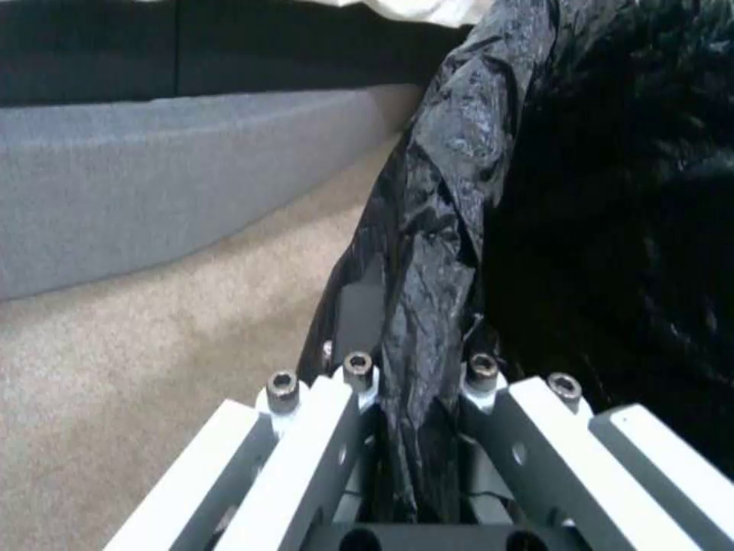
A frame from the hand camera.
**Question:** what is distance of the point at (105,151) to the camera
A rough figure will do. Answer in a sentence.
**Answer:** The point at (105,151) lies at roughly 37 cm from the camera.

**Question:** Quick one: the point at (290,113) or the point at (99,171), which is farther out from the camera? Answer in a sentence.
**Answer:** As for the point at (99,171) and the point at (290,113), the farther away is the point at (290,113).

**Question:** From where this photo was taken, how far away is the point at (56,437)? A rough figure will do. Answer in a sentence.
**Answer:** In camera coordinates, the point at (56,437) has a depth of 37 cm.

